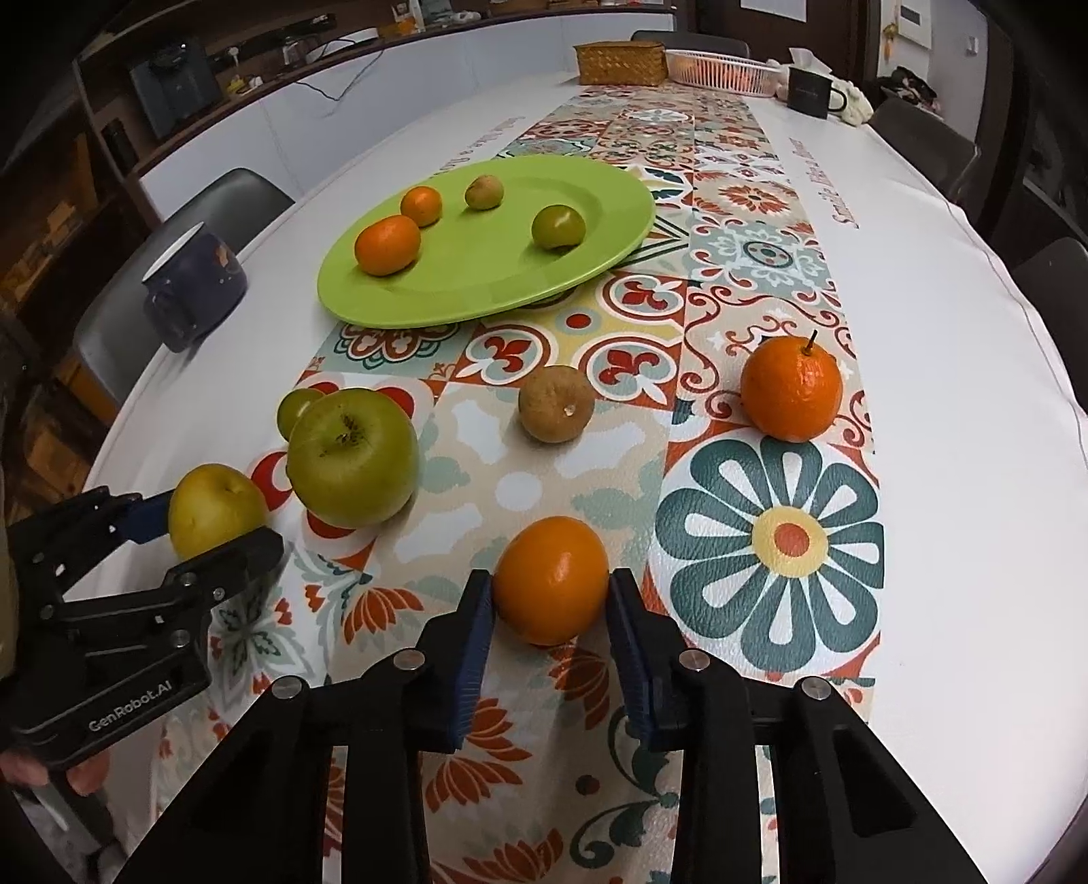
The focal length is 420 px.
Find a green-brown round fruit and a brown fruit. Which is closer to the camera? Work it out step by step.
Green-brown round fruit: pixel (557, 225), depth ≈ 19.6 cm
Brown fruit: pixel (557, 397), depth ≈ 14.1 cm
Compare the depths: 14.1 < 19.6
Answer: brown fruit
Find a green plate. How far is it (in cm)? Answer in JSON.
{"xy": [477, 265], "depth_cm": 22.1}
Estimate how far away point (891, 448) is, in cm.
13.8
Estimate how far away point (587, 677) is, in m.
0.118
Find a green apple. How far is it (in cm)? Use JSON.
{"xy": [353, 449], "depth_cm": 12.2}
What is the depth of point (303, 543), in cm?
15.3
